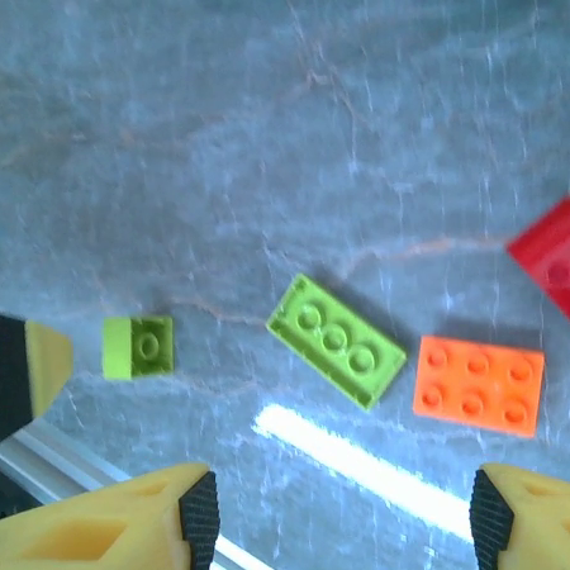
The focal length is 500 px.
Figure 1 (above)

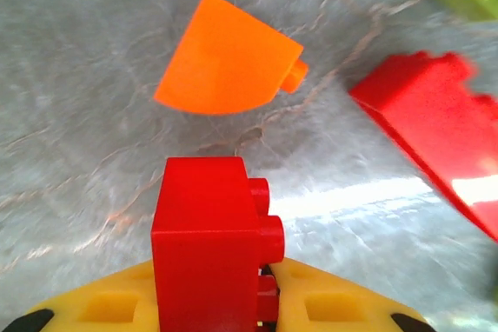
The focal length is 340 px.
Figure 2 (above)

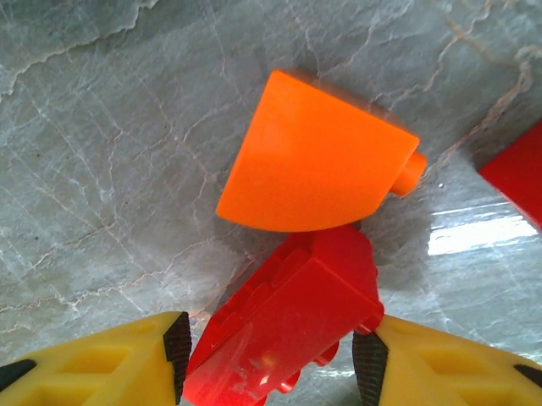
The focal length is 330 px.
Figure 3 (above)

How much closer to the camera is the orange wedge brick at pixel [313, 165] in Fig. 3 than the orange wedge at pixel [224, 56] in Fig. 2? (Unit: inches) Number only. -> 1.1
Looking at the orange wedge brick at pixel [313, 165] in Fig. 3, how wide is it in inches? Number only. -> 1.1
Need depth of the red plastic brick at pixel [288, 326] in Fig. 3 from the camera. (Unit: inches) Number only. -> 3.1
